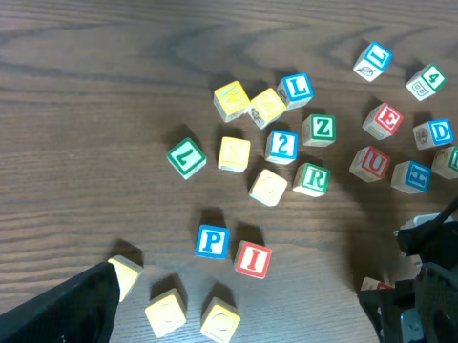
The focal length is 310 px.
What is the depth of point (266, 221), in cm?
35.4
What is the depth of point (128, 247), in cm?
32.2
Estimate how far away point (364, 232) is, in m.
0.38
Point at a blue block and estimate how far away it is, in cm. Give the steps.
Pixel: (214, 234)
Edge pixels: (210, 257), (215, 227)
Size in the image = √((215 - 210)² + (257 - 227)²) = 30 px
Actual size ≈ 3.0 cm
Distance = focal length × actual size / size in the image = 310 × 3.0 / 30 = 31.0 cm
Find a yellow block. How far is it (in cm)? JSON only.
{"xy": [164, 312], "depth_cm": 29.1}
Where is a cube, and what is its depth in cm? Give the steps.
Pixel: (383, 120)
Edge pixels: (372, 135), (392, 109)
Size in the image = √((392 - 372)² + (135 - 109)²) = 33 px
Actual size ≈ 3.9 cm
Distance = focal length × actual size / size in the image = 310 × 3.9 / 33 = 36.6 cm
